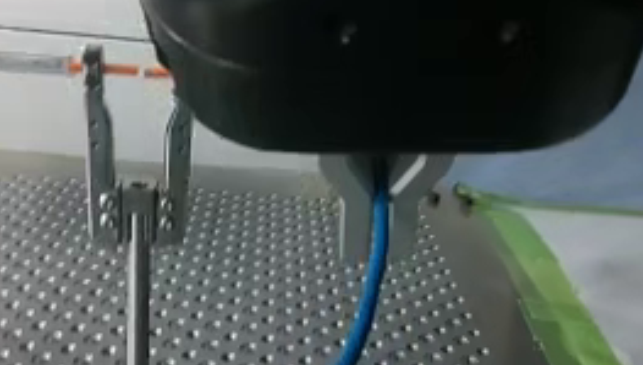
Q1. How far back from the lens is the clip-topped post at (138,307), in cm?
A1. It's 26.1 centimetres away.

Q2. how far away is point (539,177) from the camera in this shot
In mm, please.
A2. 801 millimetres.

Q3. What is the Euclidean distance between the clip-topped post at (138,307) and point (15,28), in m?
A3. Approximately 0.915 metres.

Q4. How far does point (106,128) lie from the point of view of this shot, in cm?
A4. Maybe 23.8 centimetres.

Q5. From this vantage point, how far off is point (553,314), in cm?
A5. Somewhere near 46.2 centimetres.

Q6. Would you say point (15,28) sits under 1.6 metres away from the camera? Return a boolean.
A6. true

